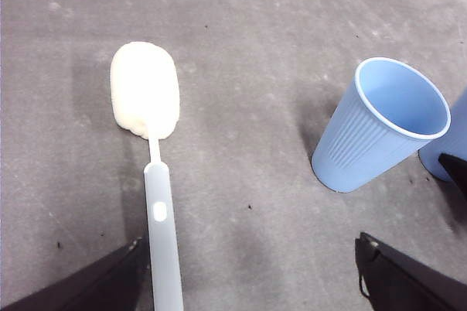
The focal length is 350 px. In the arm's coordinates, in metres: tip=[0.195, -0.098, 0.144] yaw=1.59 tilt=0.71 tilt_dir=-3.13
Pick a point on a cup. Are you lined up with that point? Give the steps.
Cup: at (390, 112)
Going straight down, the gripper lands at: (252, 274)
Offset right in the image ≈ 0.114 m
Offset up in the image ≈ 0.126 m
Image right, in the arm's axes = (cos(yaw), sin(yaw)) = (cos(1.59), sin(1.59)) = (-0.019, 1.000)
Image up, in the arm's axes = (-sin(yaw), cos(yaw)) = (-1.000, -0.019)
Move = offset right · image right + offset up · image up = 0.114 · (-0.019, 1.000) + 0.126 · (-1.000, -0.019) = (-0.128, 0.112) m
New position = tip + move = (0.195, -0.098) + (-0.128, 0.112) = (0.067, 0.014) m
Distance to move = √((-0.128)² + 0.112²) = 0.170 m
Lined up (within 0.02 m)? 0.170 ≥ 0.02, so no
